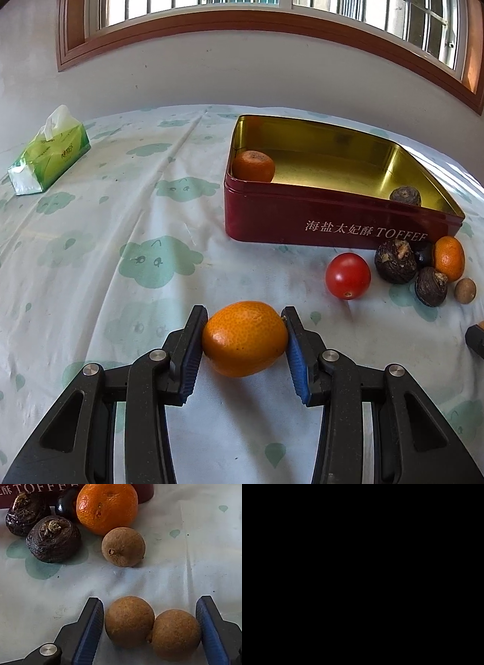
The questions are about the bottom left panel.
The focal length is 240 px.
Input: width of the loose longan at (123, 547)?
Output: It measures about 0.025 m.
Input: Say which is more distant from the camera: the dark round fruit at (66, 507) or the loose longan at (123, 547).
Output: That would be the dark round fruit.
Input: In the actual world, the loose longan at (123, 547) is how far from the orange mandarin at (107, 504)?
Output: Around 0.031 m.
Input: What's the distance from my viewpoint to the orange mandarin at (107, 504)?
Output: 0.143 m.
